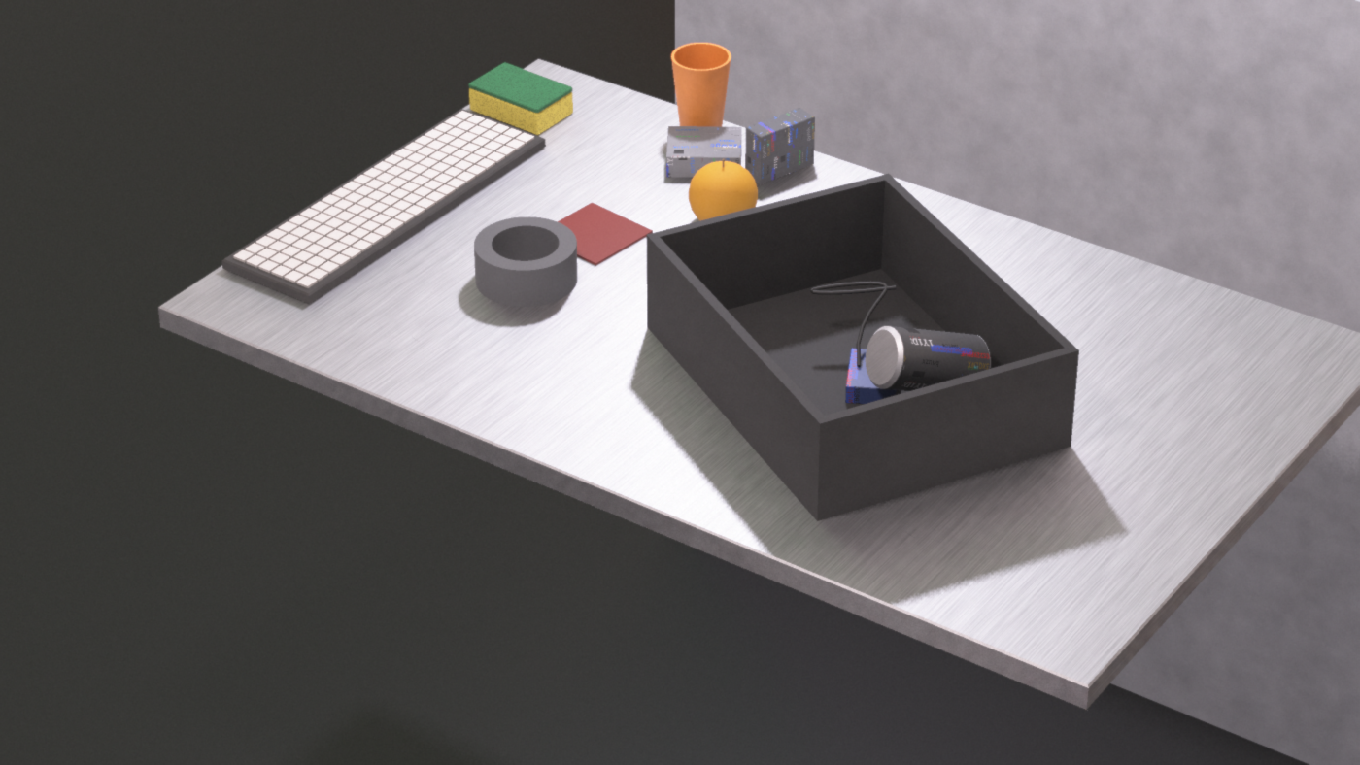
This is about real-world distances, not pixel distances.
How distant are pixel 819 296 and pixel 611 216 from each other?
11.56 inches

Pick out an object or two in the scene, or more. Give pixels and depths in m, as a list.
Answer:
- tile (602, 232): 3.607 m
- can (922, 357): 3.247 m

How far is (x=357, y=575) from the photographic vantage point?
455.9 centimetres

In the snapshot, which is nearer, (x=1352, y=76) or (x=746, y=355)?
(x=746, y=355)

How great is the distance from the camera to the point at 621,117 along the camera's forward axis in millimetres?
3839

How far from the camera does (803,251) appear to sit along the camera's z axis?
347.7 cm

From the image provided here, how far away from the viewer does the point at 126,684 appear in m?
4.351

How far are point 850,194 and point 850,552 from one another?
1.715 feet

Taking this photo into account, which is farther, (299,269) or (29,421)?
(29,421)

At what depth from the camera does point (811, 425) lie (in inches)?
122.09

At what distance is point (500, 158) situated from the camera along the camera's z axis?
3.722 m

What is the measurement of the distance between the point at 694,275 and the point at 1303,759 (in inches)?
54.06

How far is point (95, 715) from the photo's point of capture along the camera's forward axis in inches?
169.13

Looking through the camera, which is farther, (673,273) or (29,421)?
(29,421)

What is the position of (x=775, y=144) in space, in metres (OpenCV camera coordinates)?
(0.113, -0.282, 3.687)

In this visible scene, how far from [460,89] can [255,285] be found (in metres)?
2.304

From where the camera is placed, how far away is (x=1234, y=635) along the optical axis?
4.180 m

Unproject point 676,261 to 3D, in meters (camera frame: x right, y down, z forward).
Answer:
(-0.004, -0.129, 3.333)
